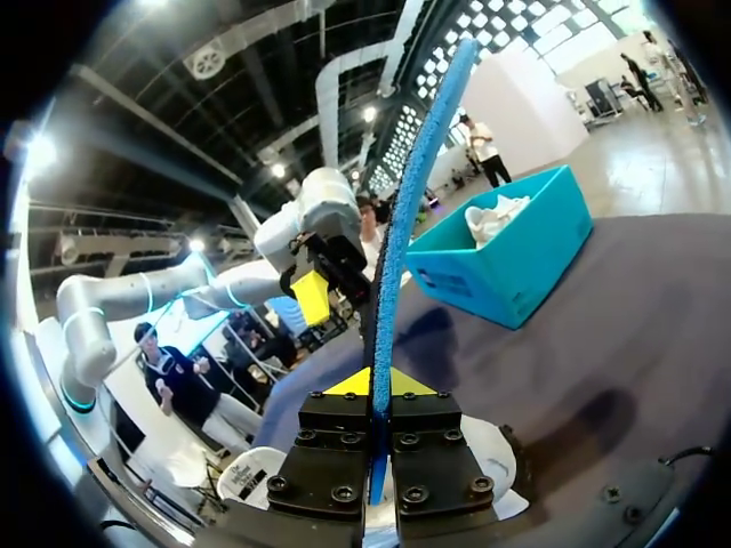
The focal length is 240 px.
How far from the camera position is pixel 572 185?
0.313 m

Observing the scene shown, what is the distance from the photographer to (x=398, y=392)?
8.8 centimetres

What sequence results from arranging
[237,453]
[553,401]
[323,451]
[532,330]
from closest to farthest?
1. [323,451]
2. [553,401]
3. [532,330]
4. [237,453]

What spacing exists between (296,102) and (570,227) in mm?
6069

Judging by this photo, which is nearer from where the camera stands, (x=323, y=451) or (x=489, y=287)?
(x=323, y=451)

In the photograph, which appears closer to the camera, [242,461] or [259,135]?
[242,461]

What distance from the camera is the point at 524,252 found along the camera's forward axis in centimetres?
29.3

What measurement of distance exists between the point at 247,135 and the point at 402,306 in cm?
581.6

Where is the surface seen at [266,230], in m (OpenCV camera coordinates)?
(-0.187, -0.082, 0.355)

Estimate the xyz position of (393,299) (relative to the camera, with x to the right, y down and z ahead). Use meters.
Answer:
(0.004, 0.006, 0.078)

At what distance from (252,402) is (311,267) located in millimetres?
3358

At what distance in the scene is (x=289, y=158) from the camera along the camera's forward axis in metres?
5.835

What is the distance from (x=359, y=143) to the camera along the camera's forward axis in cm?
699.7

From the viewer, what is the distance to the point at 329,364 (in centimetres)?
66.9

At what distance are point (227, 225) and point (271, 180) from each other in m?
1.821

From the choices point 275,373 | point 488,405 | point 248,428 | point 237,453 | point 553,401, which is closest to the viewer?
point 553,401

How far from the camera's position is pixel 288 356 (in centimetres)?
359.5

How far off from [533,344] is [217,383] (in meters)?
3.242

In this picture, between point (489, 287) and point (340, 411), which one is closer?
point (340, 411)

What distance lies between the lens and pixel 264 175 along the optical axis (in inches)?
224.48

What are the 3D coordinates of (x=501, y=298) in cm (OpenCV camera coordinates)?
(16.4, 2.4, 29.9)

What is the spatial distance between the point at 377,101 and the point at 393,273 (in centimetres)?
768.5

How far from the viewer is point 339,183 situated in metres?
0.386
